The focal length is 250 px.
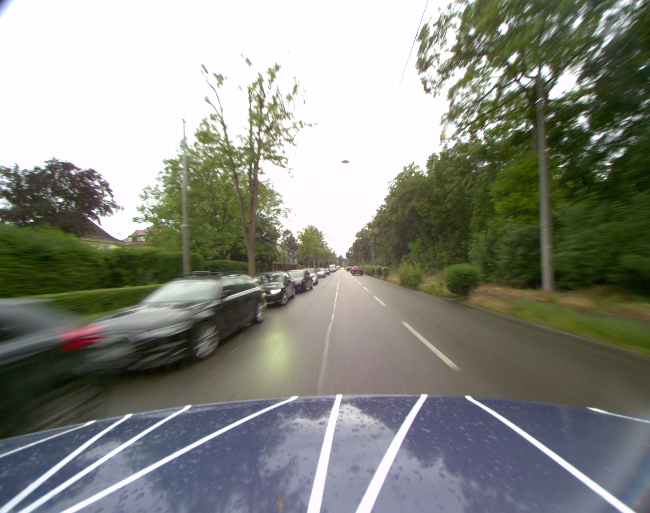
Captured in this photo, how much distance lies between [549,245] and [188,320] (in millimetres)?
14654

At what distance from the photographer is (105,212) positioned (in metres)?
42.4

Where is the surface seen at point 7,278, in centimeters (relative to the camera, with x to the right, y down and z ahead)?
(-1273, 93, 1094)

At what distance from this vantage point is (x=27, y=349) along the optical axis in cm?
225

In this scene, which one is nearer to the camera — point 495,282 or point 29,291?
point 29,291

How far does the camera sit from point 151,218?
35.5m

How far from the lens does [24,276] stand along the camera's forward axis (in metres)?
11.4

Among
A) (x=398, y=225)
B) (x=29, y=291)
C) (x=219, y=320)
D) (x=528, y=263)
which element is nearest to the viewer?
(x=219, y=320)

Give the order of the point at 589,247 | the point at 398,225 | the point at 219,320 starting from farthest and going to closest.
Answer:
1. the point at 398,225
2. the point at 589,247
3. the point at 219,320

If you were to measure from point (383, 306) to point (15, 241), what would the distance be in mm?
15549

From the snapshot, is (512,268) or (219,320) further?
(512,268)

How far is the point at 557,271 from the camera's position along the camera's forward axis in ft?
38.1

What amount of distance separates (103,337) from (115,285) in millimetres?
15565

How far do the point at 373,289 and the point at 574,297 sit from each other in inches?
393

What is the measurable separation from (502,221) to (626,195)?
5921 mm

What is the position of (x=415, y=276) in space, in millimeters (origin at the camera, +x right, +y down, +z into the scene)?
(5985, 1329, 16122)

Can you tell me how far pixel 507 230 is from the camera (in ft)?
50.8

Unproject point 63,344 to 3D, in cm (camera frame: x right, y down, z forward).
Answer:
(-250, 85, 254)

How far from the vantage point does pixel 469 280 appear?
9912mm

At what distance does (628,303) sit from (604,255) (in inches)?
79.7

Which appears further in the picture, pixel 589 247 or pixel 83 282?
pixel 83 282

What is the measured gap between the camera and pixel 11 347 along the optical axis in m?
2.14

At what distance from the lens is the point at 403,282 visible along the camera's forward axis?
19.2m
